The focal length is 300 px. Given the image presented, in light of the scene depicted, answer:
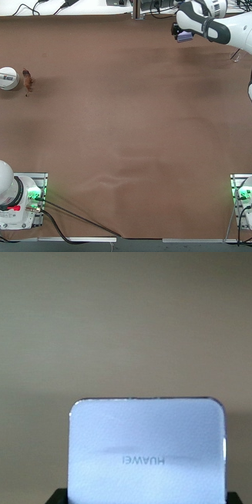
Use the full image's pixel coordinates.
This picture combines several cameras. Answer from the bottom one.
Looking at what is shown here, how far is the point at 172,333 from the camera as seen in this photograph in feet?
0.881

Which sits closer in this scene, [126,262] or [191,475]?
[191,475]

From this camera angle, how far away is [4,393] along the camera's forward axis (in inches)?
11.45

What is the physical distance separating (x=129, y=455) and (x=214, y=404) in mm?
46

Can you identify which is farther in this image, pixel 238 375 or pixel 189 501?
pixel 238 375

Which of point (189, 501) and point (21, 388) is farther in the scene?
point (21, 388)

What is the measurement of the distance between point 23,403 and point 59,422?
0.123 feet

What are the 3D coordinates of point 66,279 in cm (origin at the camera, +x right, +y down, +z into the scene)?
(-5.3, -8.8, 28.2)

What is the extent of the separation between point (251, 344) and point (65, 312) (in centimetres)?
17.1

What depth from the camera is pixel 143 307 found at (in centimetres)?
27.2

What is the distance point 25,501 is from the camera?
0.289m

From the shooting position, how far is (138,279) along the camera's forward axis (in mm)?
273

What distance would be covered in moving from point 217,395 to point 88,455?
0.525 ft

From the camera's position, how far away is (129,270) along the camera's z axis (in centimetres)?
27.4

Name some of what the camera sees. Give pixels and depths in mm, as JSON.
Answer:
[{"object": "phone", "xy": [147, 476], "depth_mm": 133}]

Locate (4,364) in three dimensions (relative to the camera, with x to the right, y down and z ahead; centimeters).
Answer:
(-10.9, -1.2, 29.1)

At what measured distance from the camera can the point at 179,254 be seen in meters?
0.267

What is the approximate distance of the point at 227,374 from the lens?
0.859 ft
